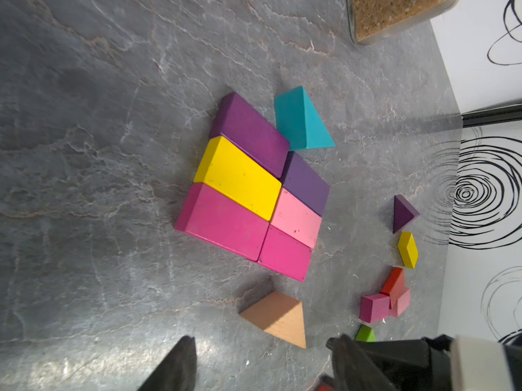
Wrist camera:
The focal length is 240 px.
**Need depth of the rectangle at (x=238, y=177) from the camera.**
Around 15.7 cm

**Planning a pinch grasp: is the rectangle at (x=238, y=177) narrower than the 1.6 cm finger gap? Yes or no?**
No

